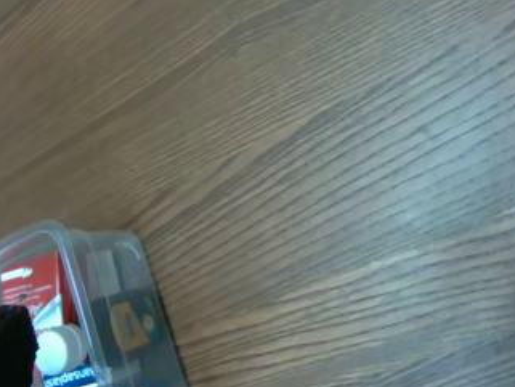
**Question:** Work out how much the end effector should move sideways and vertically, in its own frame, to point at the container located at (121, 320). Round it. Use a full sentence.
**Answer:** The alignment correction needed for the container located at (121, 320) in the end effector's frame is 5 in to the left and 9 in down.

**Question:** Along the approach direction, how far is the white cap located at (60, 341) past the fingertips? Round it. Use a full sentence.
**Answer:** The axial distance from the jaws to the white cap located at (60, 341) is 9 in.

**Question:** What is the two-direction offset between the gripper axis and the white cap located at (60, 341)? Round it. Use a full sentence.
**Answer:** The sideways and vertical offset from the gripper's axis to the white cap located at (60, 341) is 7 in to the left and 9 in down.

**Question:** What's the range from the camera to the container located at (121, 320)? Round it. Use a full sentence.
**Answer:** The camera is separated from the container located at (121, 320) by 16 in.

